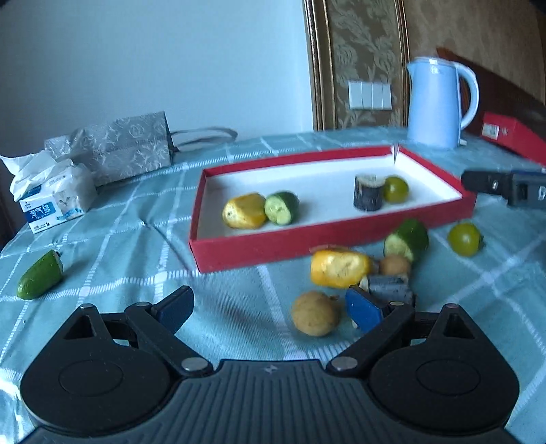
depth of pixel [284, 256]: 21.3cm.
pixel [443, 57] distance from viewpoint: 71.7cm.
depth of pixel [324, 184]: 33.9cm.
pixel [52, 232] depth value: 30.3cm.
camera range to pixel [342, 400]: 4.6cm.
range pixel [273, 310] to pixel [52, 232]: 38.5cm.
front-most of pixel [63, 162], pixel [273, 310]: Pixel [273, 310].
